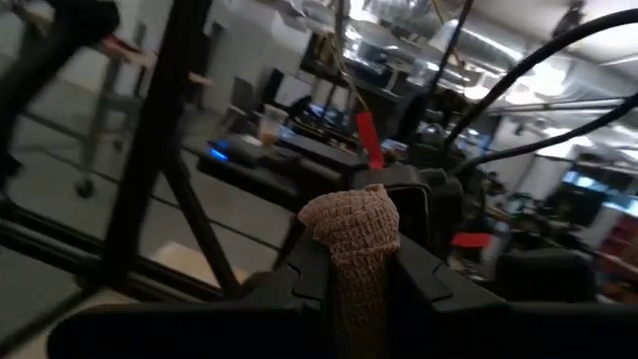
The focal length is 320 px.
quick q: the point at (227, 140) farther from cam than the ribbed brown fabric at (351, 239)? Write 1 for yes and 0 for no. 1
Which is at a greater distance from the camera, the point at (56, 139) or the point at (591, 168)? The point at (591, 168) sits farther back.
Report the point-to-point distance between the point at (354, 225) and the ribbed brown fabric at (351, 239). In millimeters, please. They're about 4 millimeters apart.
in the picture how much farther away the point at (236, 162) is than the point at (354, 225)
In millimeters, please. The point at (236, 162) is 814 millimeters farther back.
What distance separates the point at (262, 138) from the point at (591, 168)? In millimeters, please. 4735 millimeters
